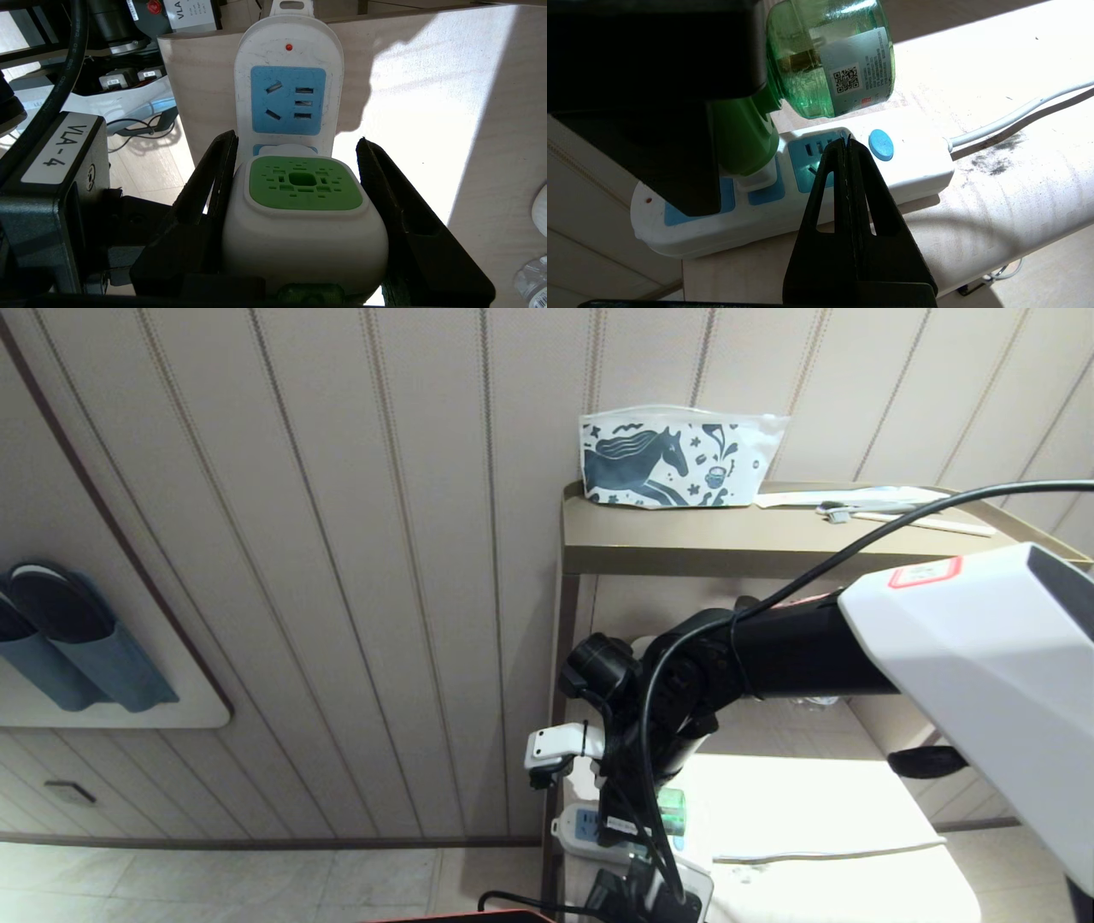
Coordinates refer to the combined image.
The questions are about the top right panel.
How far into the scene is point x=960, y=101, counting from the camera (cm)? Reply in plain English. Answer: Point x=960, y=101 lies at roughly 27.4 cm from the camera.
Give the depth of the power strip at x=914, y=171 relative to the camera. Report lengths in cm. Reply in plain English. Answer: The depth of the power strip at x=914, y=171 is 17.2 cm.
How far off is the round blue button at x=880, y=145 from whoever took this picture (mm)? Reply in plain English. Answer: The distance from the camera to the round blue button at x=880, y=145 is 172 mm.
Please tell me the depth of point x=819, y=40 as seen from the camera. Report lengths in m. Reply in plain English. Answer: Point x=819, y=40 sits 0.109 m from the camera.
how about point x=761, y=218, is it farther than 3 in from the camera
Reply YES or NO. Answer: YES
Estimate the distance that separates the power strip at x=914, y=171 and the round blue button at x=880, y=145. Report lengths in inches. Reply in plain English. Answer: Taking depth into account, the power strip at x=914, y=171 and the round blue button at x=880, y=145 are 1.0 in apart.
